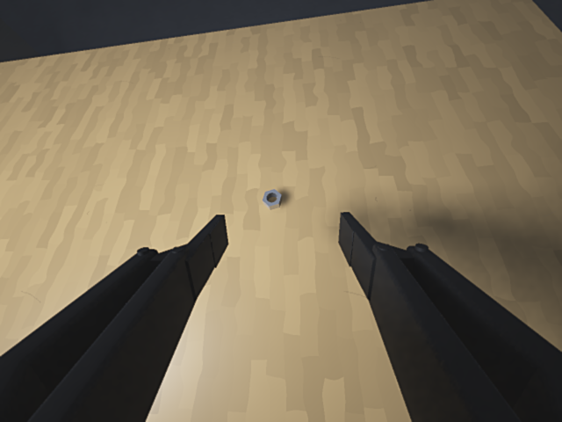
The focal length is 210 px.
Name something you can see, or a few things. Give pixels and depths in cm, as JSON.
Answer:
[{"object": "nut", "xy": [270, 195], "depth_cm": 23.8}]

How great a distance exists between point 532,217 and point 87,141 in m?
0.56

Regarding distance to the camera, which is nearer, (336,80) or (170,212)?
(170,212)

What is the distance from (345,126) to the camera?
271 mm

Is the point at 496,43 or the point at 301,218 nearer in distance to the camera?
the point at 301,218

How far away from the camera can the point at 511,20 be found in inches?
12.32

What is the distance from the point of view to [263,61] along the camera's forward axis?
34.5 cm

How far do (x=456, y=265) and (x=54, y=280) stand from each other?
1.373 feet

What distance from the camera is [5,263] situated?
24.9 cm

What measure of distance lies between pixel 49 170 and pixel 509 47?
681 mm

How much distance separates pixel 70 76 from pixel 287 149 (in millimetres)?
468

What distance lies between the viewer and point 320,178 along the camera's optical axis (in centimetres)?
24.4

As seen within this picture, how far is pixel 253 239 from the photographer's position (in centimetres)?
22.4

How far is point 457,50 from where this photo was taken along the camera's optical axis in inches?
11.87

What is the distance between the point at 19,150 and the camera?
12.93 inches

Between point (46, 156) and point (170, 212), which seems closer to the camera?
point (170, 212)

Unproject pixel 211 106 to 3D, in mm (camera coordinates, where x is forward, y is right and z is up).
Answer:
(316, -106, 158)

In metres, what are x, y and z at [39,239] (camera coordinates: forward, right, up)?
(0.257, -0.299, -0.035)
